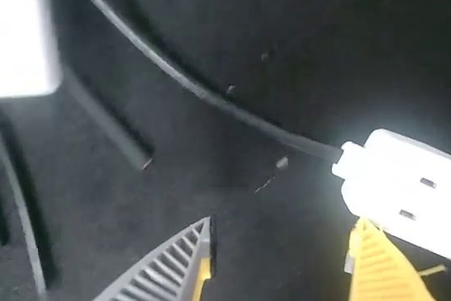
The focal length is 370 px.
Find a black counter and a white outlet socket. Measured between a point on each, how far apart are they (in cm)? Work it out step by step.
Black counter: at (270, 34), depth ≈ 12.2 cm
White outlet socket: at (426, 202), depth ≈ 12.5 cm
Offset across the image ≈ 7.6 cm
Depth offset = 12.5 − 12.2 = 0.3 cm
Straight-line distance = √(offset across the image² + depth offset²) = √(7.6² + 0.3²) = 7.6 cm
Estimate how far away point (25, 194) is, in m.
0.142
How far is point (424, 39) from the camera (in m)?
0.122
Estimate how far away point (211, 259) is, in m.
0.118
